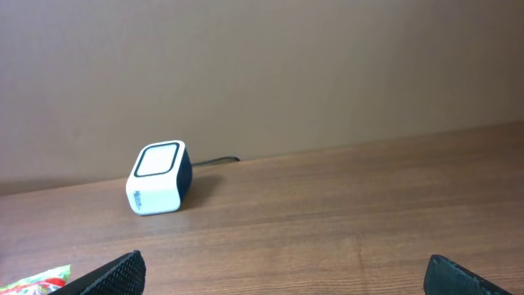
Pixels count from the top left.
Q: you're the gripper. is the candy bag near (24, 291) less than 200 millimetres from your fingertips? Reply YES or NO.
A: NO
